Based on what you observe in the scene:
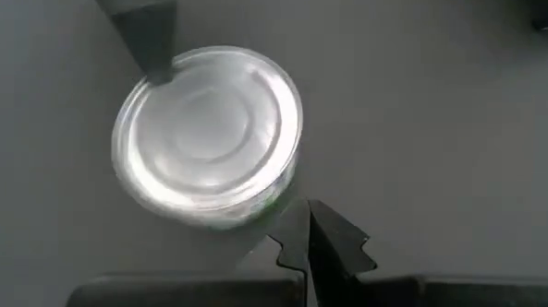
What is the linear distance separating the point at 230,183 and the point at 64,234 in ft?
0.328

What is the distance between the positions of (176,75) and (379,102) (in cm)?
11.9

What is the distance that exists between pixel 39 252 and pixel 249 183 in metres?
0.120

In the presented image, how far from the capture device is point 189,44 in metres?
0.198

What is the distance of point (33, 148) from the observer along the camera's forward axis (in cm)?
17.4

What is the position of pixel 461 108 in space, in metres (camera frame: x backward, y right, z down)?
(-0.183, 0.117, -0.028)

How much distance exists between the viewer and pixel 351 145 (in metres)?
0.175

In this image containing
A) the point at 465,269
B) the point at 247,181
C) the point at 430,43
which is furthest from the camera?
the point at 430,43

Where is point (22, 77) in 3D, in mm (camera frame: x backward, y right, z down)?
(-190, -157, -47)

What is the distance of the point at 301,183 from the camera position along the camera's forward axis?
0.167m

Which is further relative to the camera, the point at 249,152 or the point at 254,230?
the point at 254,230

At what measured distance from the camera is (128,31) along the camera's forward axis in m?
0.135

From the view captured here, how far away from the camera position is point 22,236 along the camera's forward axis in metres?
0.158

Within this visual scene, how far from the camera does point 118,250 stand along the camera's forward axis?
155 millimetres

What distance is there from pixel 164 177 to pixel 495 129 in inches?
7.51

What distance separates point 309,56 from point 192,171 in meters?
0.110

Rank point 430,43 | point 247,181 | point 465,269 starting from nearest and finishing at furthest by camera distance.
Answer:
1. point 247,181
2. point 465,269
3. point 430,43

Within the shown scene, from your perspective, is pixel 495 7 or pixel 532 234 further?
pixel 495 7

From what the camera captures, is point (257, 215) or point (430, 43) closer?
point (257, 215)

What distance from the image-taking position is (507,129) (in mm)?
178

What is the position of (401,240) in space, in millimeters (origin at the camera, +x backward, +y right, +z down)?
(-156, 68, 46)

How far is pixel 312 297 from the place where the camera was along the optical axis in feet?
0.482

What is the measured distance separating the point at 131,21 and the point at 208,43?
7.0 cm
